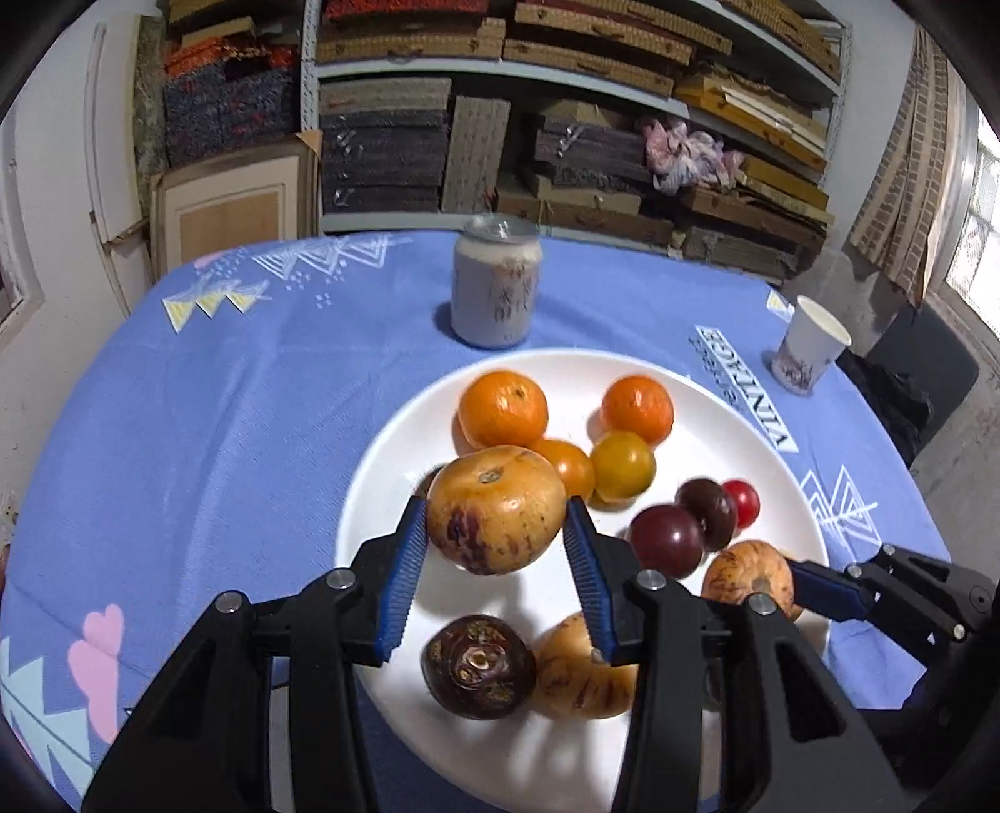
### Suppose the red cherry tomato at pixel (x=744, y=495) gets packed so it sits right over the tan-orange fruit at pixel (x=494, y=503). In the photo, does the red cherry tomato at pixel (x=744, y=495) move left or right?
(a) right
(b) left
(b)

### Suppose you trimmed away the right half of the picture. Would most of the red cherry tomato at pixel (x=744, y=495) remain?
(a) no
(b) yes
(a)

